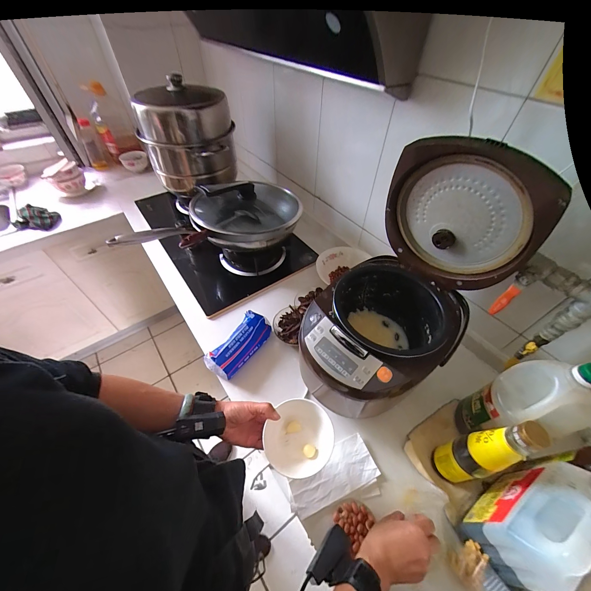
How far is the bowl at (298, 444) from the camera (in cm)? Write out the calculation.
Edges: (298, 398), (298, 479)
Physical size: about 14.0 cm
Size in pixels = 479 - 398 = 81 px
Focal length: about 260 px
Depth = focal length * physical size / size in pixels = 260 * 14.0 / 81 = 44.9 cm
